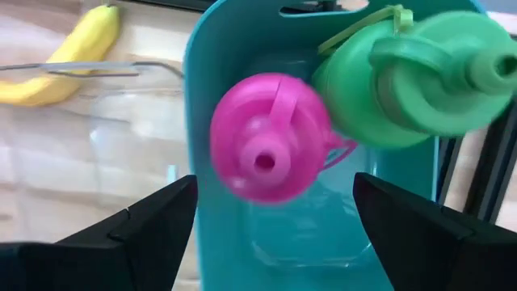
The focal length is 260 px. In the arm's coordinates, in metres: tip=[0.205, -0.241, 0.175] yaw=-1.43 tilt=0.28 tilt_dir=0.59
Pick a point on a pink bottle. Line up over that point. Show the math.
Pink bottle: pixel (266, 137)
Where the gripper would land: (284, 181)
Offset right in the picture ~ -0.007 m
Offset up in the picture ~ 0.020 m
Picture right, in the arm's axes = (cos(yaw), sin(yaw)) = (cos(-1.43), sin(-1.43)) = (0.140, -0.990)
Picture up, in the arm's axes = (-sin(yaw), cos(yaw)) = (0.990, 0.140)
Move = offset right * picture right + offset up * picture up = -0.007 * (0.140, -0.990) + 0.020 * (0.990, 0.140) = (0.019, 0.010) m
Goal = tip + move = (0.205, -0.241) + (0.019, 0.010) = (0.224, -0.231) m
Length of the move = sqrt(0.019**2 + 0.010**2) = 0.021 m
Lined up to begin with (within 0.02 m)? 0.021 >= 0.02, so no
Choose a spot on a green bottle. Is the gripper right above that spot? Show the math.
Green bottle: pixel (412, 77)
Where the gripper would land: (284, 181)
Offset right in the picture ~ 0.050 m
Offset up in the picture ~ 0.045 m
Picture right, in the arm's axes = (cos(yaw), sin(yaw)) = (cos(-1.43), sin(-1.43)) = (0.140, -0.990)
Picture up, in the arm's axes = (-sin(yaw), cos(yaw)) = (0.990, 0.140)
Move = offset right * picture right + offset up * picture up = 0.050 * (0.140, -0.990) + 0.045 * (0.990, 0.140) = (0.052, -0.043) m
Goal = tip + move = (0.205, -0.241) + (0.052, -0.043) = (0.257, -0.284) m
Length of the move = sqrt(0.052**2 + (-0.043)**2) = 0.067 m
Lined up (within 0.02 m)? 0.067 >= 0.02, so no
